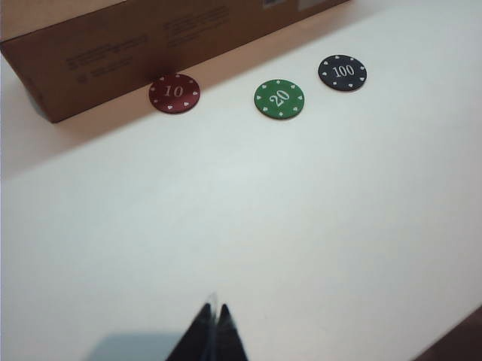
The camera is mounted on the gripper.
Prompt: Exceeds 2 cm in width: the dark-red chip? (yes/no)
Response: Yes

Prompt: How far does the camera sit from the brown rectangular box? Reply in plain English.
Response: Roughly 22.6 cm from the viewpoint.

